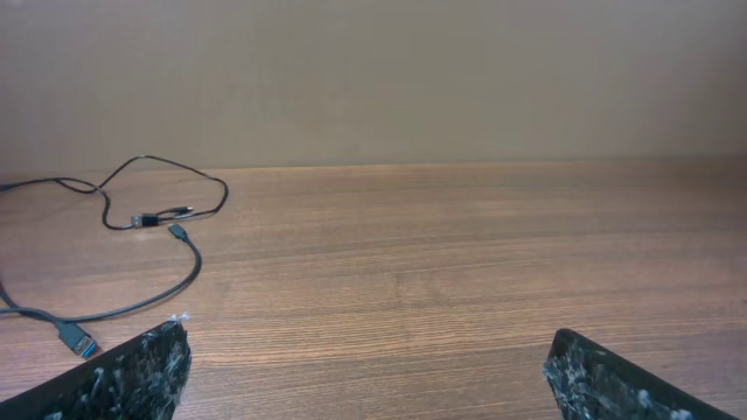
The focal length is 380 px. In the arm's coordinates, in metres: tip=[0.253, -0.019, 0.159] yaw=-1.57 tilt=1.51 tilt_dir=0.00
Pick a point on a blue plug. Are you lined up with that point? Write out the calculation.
Blue plug: pixel (77, 338)
Going straight down, the gripper lands: below the picture
Offset right in the picture ≈ -0.235 m
Offset up in the picture ≈ 0.143 m
Picture right, in the arm's axes = (cos(yaw), sin(yaw)) = (cos(-1.57), sin(-1.57)) = (0.001, -1.000)
Picture up, in the arm's axes = (-sin(yaw), cos(yaw)) = (1.000, 0.001)
Move = offset right · picture right + offset up · picture up = -0.235 · (0.001, -1.000) + 0.143 · (1.000, 0.001) = (0.143, 0.235) m
Target = tip + move = (0.253, -0.019) + (0.143, 0.235) = (0.396, 0.216) m
Distance to move = √(0.143² + 0.235²) = 0.275 m
Lined up (within 0.02 m)? 0.275 ≥ 0.02, so no
